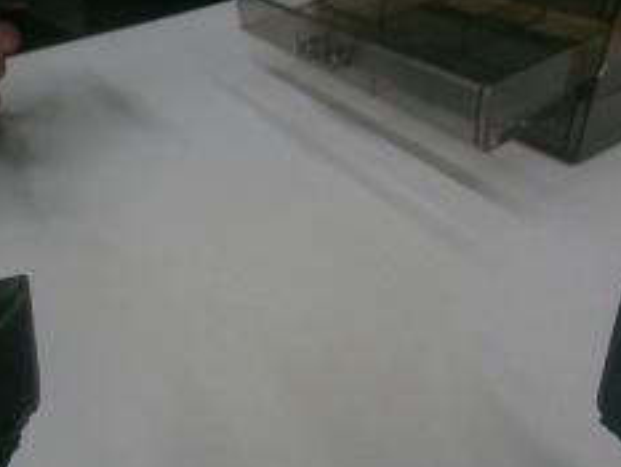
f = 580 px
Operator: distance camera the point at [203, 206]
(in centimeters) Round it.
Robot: 30 cm
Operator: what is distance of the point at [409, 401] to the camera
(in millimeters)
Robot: 203 mm
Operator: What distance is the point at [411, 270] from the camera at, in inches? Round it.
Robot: 10 in
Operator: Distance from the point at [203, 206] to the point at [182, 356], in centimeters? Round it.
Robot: 10 cm
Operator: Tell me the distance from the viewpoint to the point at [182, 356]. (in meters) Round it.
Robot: 0.22 m
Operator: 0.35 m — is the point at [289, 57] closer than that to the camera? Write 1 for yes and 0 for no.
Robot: 0
